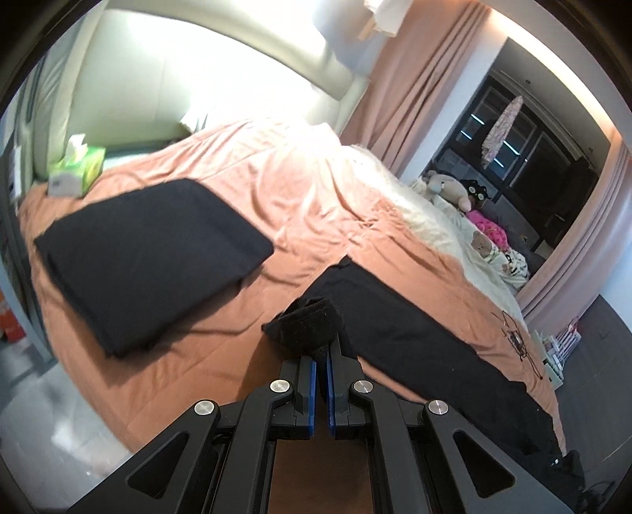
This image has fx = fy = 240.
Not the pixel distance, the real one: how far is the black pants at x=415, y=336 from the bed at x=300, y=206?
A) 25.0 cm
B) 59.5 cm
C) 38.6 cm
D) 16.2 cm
C) 38.6 cm
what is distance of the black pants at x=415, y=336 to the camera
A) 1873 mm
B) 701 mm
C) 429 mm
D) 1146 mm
C) 429 mm
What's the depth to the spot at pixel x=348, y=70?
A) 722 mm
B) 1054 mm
B) 1054 mm
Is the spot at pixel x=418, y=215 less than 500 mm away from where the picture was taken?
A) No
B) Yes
A) No
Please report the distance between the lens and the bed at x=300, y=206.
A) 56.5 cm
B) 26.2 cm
A) 56.5 cm
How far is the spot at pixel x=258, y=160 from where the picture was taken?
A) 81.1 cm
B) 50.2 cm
B) 50.2 cm
